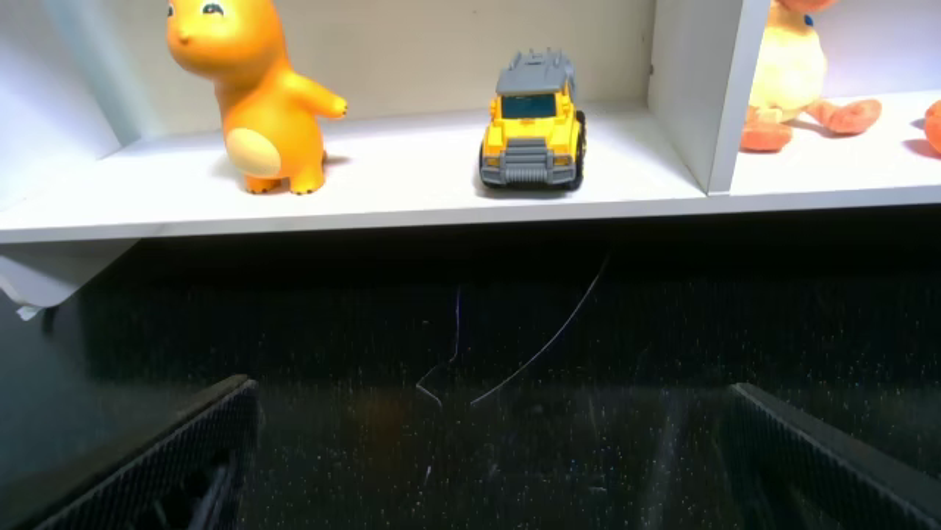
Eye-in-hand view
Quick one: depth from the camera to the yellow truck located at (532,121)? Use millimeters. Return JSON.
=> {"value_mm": 293}
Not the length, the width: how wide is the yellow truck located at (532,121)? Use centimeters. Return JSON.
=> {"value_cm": 6.4}
